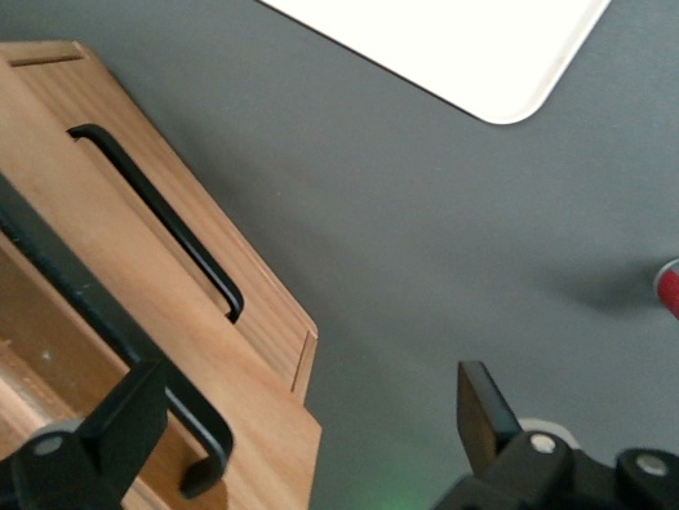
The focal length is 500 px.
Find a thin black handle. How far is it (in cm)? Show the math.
Pixel: (93, 132)
Opposite edges: (83, 125), (242, 310)
Size in pixels = sqrt((242 - 83)^2 + (310 - 125)^2) = 244 px
Physical size: about 16.1 cm
Depth = focal length * physical size / size in pixels = 500 * 16.1 / 244 = 33.0 cm
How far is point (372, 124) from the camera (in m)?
0.426
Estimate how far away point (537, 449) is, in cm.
9.3
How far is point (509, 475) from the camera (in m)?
0.086
